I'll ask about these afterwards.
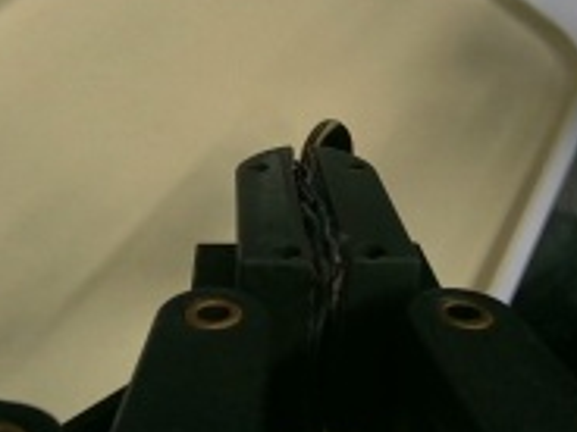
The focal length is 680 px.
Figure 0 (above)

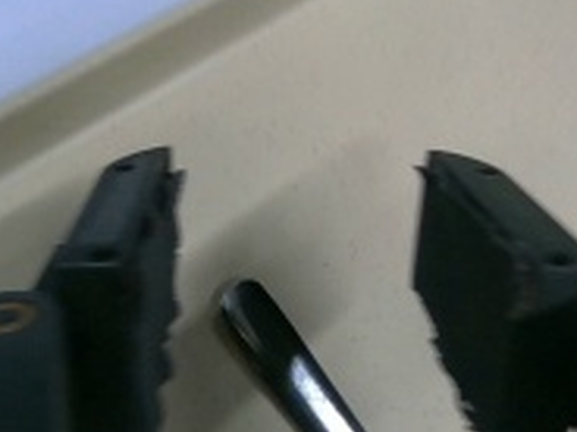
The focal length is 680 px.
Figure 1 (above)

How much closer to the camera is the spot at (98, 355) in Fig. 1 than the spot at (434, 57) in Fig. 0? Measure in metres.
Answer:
0.320 metres.
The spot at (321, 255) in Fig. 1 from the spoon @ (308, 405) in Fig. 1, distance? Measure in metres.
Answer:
Around 0.028 metres.
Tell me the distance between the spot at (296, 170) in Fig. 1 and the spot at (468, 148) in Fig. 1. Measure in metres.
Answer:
Around 0.040 metres.
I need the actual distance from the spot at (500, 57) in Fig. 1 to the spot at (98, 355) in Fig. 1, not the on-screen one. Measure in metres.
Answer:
Around 0.122 metres.
